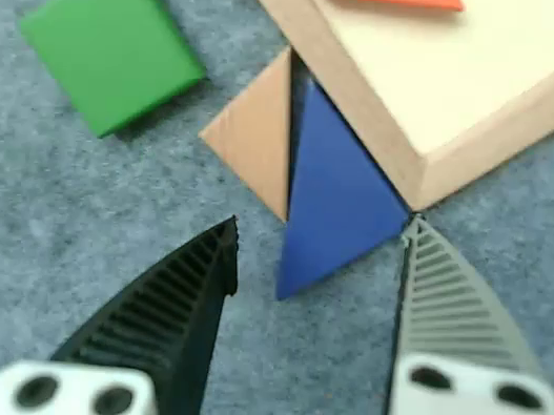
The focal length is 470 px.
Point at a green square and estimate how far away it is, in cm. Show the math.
Location: (110, 41)
Endpoints: (60, 85), (168, 8)
Apparent size = sqrt((168 - 60)**2 + (85 - 8)**2) = 133 px
Physical size ~ 3.5 cm
Distance from the camera = focal length * physical size / apparent size = 470 * 3.5 / 133 = 12.4 cm
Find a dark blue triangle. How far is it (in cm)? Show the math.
Location: (335, 195)
Endpoints: (289, 181), (395, 189)
Apparent size = sqrt((395 - 289)**2 + (189 - 181)**2) = 106 px
Physical size ~ 2.9 cm
Distance from the camera = focal length * physical size / apparent size = 470 * 2.9 / 106 = 12.9 cm
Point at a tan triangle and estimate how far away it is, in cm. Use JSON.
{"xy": [257, 133], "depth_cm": 12.6}
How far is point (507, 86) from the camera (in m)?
0.122
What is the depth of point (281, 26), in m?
0.116
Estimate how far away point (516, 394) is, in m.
0.070
